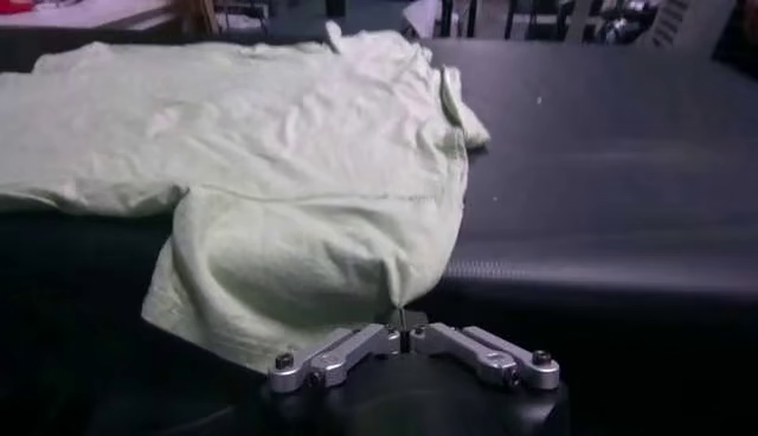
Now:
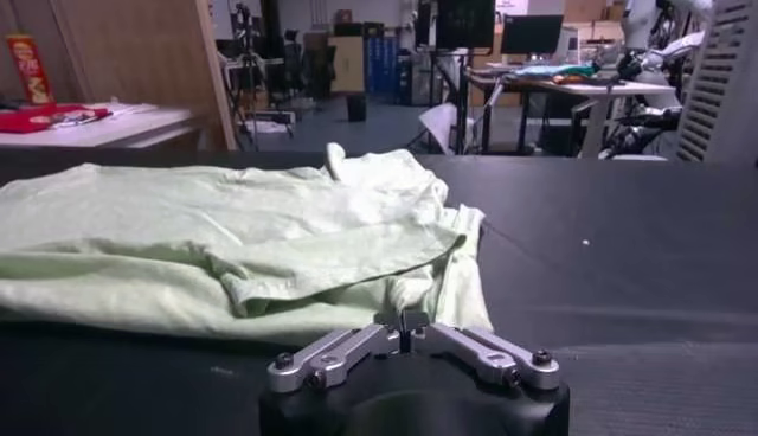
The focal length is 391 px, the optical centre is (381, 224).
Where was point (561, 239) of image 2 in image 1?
[521, 99]
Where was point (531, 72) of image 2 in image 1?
out of view
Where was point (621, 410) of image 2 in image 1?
[539, 183]
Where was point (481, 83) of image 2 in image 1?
out of view
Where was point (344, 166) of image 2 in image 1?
[342, 41]
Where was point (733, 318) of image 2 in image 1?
[626, 143]
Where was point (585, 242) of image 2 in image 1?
[539, 101]
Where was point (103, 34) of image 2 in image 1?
out of view
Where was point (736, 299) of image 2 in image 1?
[633, 133]
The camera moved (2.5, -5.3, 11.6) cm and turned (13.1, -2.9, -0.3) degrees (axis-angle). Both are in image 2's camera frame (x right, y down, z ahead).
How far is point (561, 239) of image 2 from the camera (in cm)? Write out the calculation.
Same point in image 1: (521, 99)
Lens distortion: small
Without the rotation = (521, 99) rotated by (-13.1, 2.9, 0.3) degrees = (537, 192)
Disparity in y = 192 − 239 = -47 px
Pixels from centre = 192 − 224 = -32 px
Depth = (focal length × move down − pixels from centre × move ahead) / disparity = (391 × (-5.3) − (-32) × 11.6) / (-47) = (-2072.3 − (-371.2)) / (-47) = -1701.1 / (-47) = 36.2 cm
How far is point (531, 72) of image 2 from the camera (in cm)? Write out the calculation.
Same point in image 1: out of view, so can't triangulate
Estimated depth ≈ 172.5 cm
